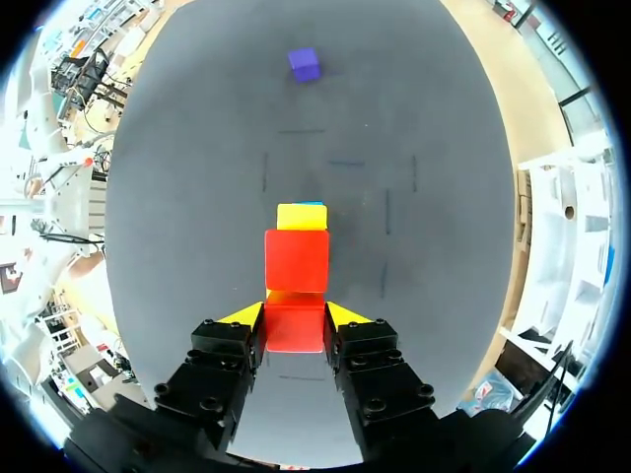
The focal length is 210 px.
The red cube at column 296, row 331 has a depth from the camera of 10 cm.
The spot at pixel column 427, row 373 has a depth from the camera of 20 cm.
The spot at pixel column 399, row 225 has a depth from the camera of 20 cm.
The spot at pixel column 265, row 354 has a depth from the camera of 23 cm.
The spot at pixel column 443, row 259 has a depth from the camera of 20 cm.
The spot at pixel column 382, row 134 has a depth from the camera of 20 cm.
